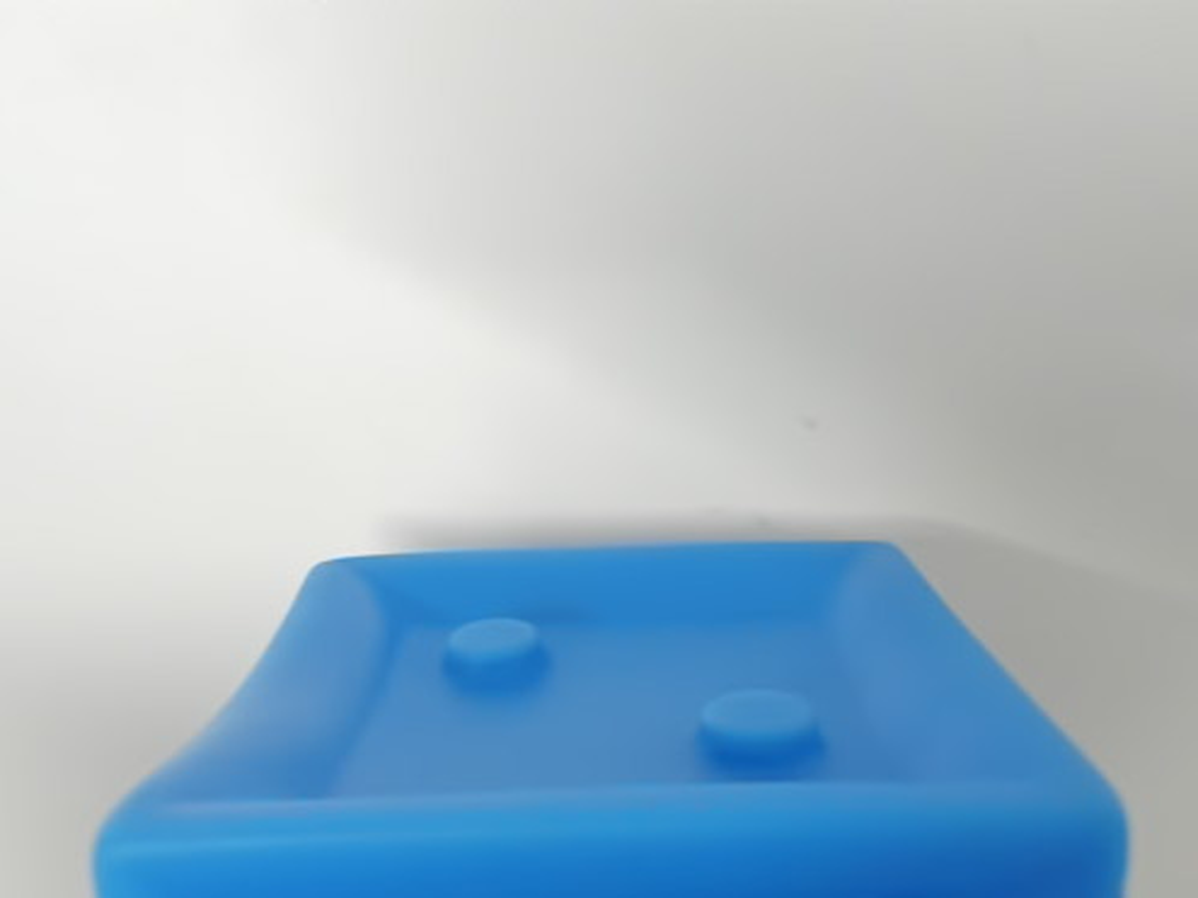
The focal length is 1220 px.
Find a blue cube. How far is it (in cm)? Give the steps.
Pixel: (560, 853)
Edge pixels: (98, 852), (1124, 852)
Apparent size = 1124 - 98 = 1026 px
Real size ~ 5.7 cm
Depth = focal length * real size / apparent size = 1220 * 5.7 / 1026 = 6.8 cm
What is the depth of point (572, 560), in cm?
10.6
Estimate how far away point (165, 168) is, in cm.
11.6
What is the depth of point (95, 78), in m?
0.11
